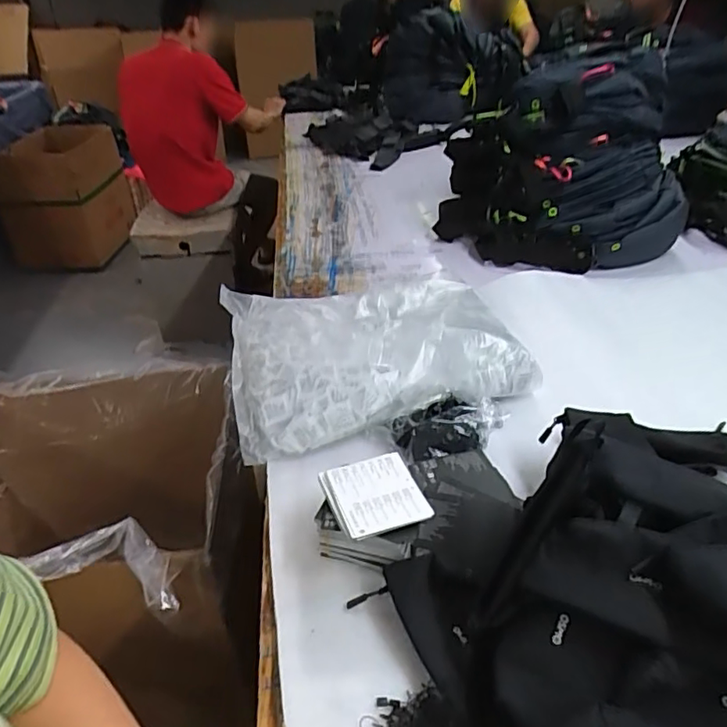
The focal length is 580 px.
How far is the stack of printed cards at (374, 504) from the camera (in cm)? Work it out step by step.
Opposite edges: (316, 512), (434, 512)
Physical size ≈ 13.4 cm
Apparent size = 434 - 316 = 118 px
Depth = focal length · physical size / apparent size = 580 · 13.4 / 118 = 65.9 cm
